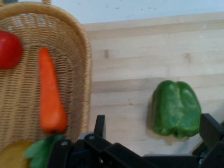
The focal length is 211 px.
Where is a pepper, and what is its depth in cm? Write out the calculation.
Location: (176, 108)
Edge pixels: (173, 135), (179, 81)
Size in pixels = √((179 − 173)² + (135 − 81)²) = 54 px
True size ≈ 8.3 cm
Distance from the camera = focal length × true size ÷ size in pixels = 211 × 8.3 ÷ 54 = 32.4 cm
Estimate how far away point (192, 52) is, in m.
0.407
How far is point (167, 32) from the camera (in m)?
0.433
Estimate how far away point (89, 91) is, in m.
0.307
